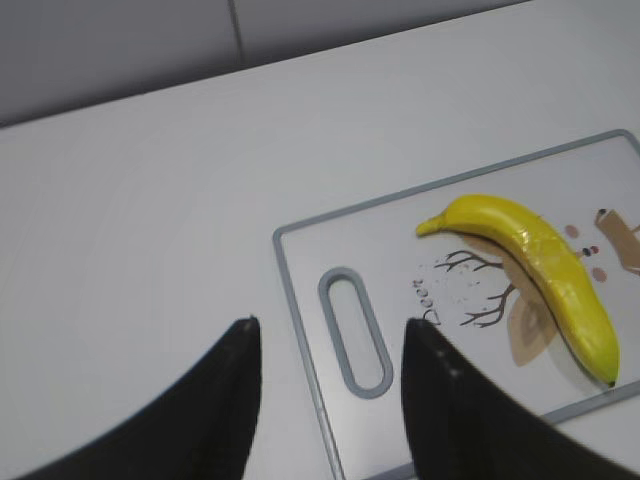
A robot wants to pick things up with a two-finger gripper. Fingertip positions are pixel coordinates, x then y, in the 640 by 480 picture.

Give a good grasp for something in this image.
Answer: [[514, 302], [570, 236]]

